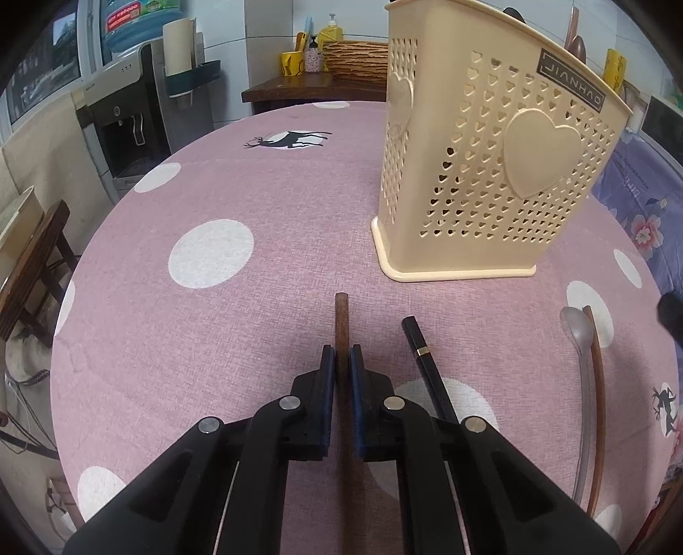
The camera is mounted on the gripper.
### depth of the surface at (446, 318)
about 15 cm

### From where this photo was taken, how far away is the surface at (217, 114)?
about 69 cm

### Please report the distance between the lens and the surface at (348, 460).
about 10 cm

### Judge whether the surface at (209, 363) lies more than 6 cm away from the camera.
yes

